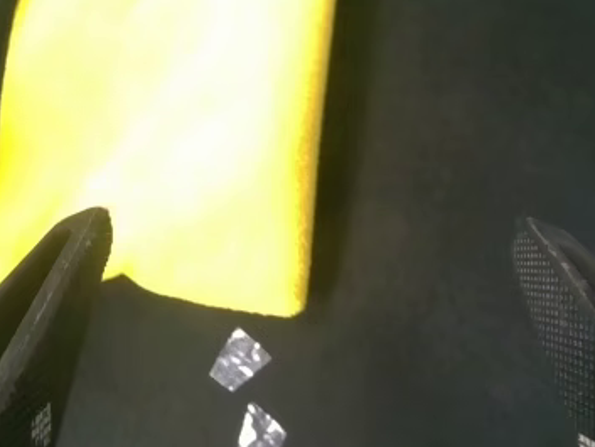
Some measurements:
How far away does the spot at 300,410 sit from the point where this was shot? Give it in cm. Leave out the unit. 23.3
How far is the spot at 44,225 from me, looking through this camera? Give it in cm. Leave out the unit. 26.6
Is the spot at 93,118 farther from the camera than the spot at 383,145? Yes.
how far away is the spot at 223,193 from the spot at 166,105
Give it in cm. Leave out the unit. 4.9
